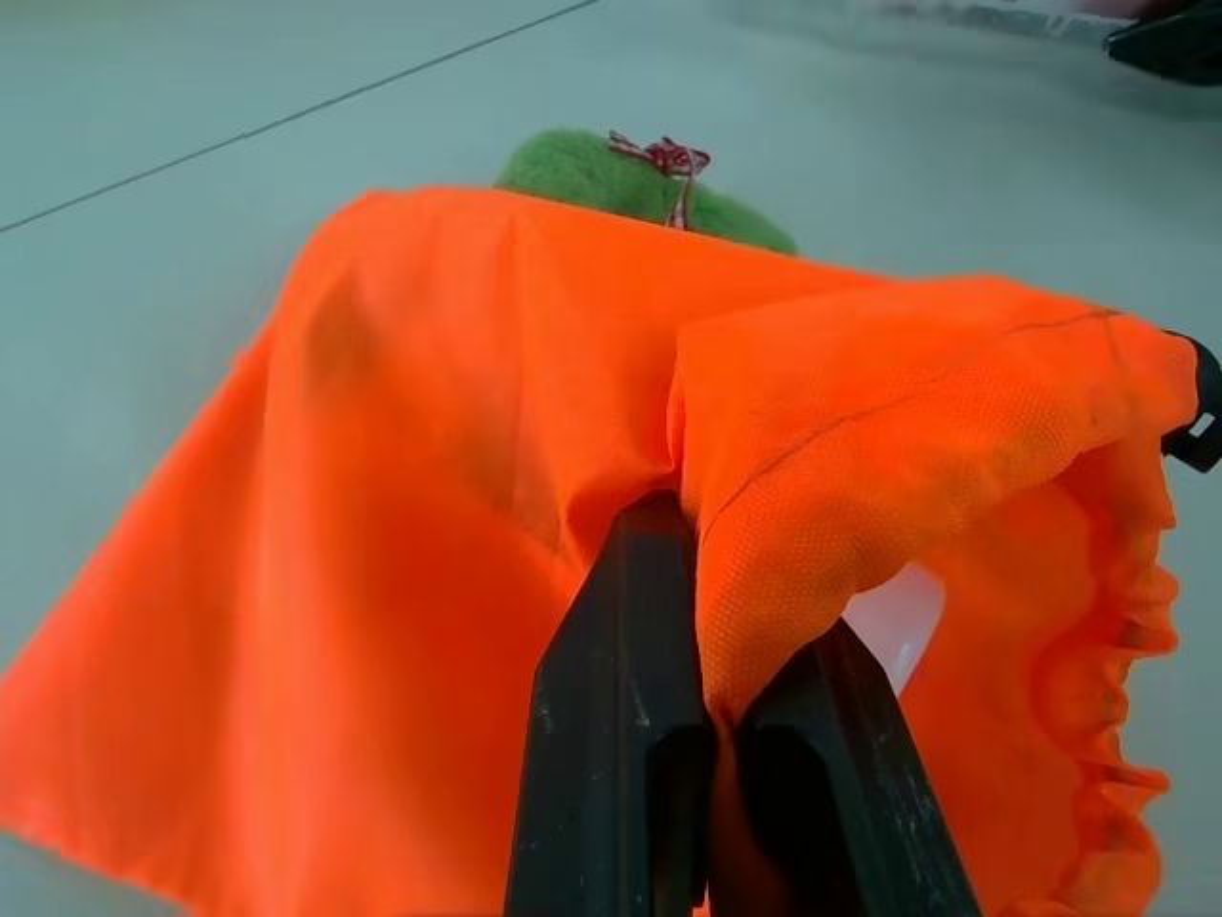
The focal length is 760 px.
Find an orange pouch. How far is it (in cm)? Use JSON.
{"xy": [476, 516], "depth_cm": 11.5}
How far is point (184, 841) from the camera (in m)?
0.118
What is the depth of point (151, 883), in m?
0.116
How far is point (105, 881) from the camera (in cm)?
11.7
